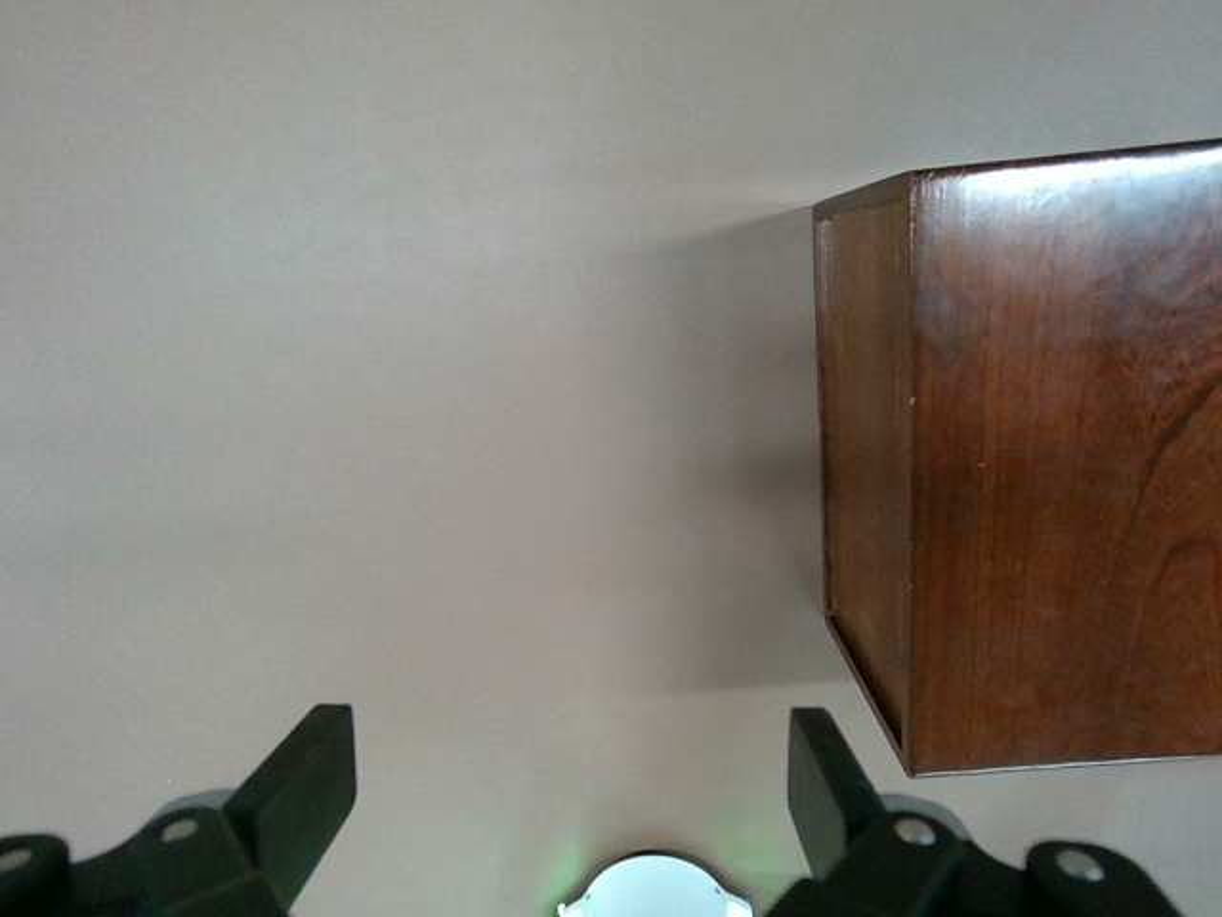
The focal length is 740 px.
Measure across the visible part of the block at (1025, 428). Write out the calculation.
Physical size ~ 34.0 cm
Endpoints: (1017, 161), (1035, 762)
Size in pixels = sqrt((1035 - 1017)**2 + (762 - 161)**2) = 601 px
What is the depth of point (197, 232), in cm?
58.3
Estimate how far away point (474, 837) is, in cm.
72.1
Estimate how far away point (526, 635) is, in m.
0.663
